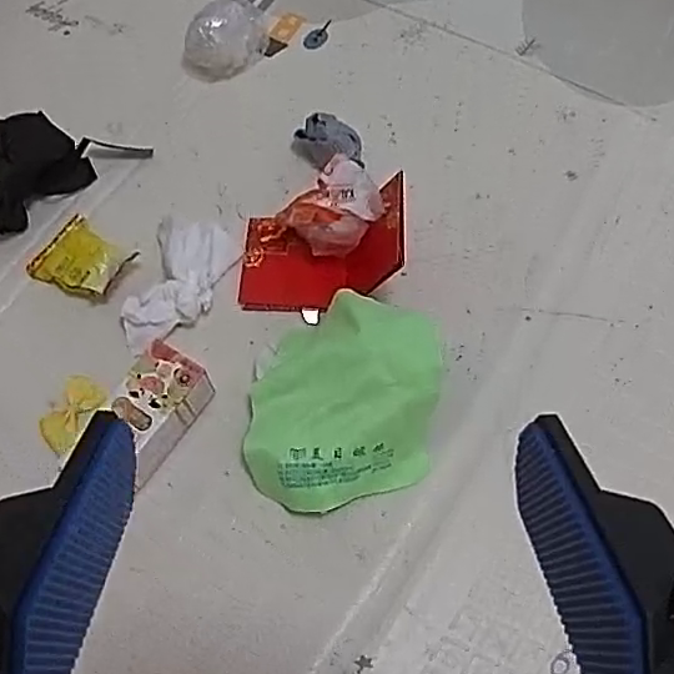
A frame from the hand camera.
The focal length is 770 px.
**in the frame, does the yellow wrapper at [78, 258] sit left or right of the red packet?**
Left

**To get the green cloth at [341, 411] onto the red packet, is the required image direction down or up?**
Up

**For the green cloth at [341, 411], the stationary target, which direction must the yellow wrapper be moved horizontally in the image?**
Right

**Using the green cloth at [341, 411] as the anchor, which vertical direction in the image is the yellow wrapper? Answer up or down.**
Up

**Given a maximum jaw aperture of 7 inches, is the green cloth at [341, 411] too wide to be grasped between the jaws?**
No

